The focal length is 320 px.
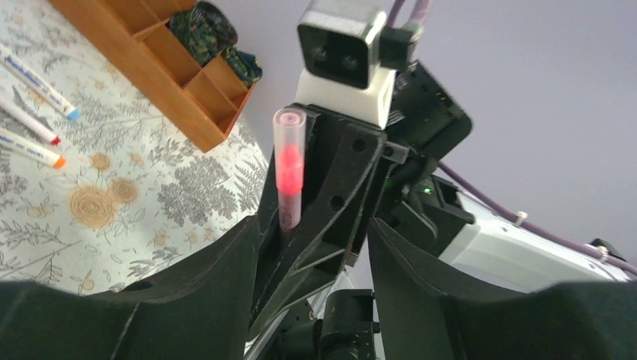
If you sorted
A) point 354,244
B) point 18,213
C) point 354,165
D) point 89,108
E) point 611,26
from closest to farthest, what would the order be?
1. point 354,165
2. point 354,244
3. point 18,213
4. point 89,108
5. point 611,26

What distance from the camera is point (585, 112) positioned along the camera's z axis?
1.810 ft

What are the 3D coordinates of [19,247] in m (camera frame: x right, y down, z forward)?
(-0.241, 0.052, 0.256)

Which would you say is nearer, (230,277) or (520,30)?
(230,277)

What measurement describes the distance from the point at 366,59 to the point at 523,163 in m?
0.561

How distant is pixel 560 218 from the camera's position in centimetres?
60.2

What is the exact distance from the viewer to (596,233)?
23.21 inches

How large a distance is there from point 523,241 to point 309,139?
0.233 metres

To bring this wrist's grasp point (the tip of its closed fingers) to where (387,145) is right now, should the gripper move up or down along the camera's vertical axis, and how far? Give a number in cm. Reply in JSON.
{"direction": "up", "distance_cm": 4.1}

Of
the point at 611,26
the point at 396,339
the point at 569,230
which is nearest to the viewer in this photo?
the point at 396,339

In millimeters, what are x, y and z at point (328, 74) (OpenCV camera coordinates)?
(5, -64, 190)

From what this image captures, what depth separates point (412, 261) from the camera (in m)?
0.094

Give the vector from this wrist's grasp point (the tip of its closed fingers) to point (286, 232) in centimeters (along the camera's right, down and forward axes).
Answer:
(-1.6, 0.7, 2.2)

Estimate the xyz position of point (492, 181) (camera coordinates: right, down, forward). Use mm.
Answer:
(333, -3, 621)

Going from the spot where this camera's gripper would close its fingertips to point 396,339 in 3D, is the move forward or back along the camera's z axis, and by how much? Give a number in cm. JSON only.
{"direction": "back", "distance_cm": 4.2}

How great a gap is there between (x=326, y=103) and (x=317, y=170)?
0.043m

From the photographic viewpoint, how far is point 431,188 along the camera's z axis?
11.73 inches

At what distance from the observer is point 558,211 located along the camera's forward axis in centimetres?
60.0

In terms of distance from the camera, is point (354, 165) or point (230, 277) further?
point (354, 165)

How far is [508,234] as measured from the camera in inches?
11.44

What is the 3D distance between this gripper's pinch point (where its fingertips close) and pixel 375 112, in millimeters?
82

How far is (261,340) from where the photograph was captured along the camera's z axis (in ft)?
1.431

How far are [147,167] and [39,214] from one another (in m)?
0.133

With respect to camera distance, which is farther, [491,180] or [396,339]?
[491,180]

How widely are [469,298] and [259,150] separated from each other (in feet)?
2.040

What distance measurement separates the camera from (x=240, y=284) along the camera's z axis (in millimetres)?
122

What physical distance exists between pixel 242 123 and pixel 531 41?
545 mm
